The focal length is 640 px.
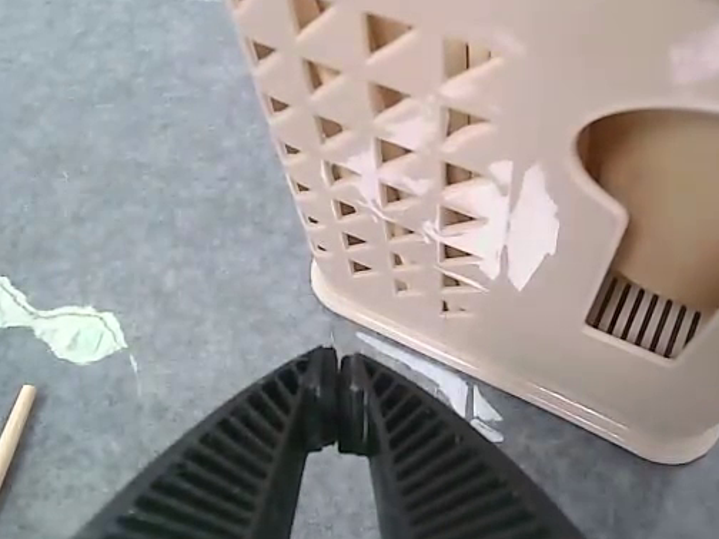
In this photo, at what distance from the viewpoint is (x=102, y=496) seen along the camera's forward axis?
0.205 m

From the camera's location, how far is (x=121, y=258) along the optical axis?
0.819 feet

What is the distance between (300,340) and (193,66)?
0.152m

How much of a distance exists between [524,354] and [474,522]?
106 mm

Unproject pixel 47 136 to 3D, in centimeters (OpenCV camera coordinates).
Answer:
(-13.5, -5.8, 28.7)

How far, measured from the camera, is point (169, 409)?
21.7cm

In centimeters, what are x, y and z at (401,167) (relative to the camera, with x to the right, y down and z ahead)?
(0.9, -2.3, 14.1)

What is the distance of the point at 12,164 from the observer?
0.919ft

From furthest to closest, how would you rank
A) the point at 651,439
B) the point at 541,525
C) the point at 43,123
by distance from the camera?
the point at 43,123 > the point at 651,439 > the point at 541,525

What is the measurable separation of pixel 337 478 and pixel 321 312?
2.27 inches

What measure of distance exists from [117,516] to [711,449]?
17.6cm

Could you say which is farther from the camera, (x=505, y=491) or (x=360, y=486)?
(x=360, y=486)

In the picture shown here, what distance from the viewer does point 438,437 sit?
102mm

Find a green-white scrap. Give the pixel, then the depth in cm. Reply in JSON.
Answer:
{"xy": [22, 312], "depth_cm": 24.1}

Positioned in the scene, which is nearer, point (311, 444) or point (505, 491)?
point (505, 491)

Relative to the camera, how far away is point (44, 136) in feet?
0.942

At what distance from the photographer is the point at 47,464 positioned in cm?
21.2

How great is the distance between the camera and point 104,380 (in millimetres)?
224
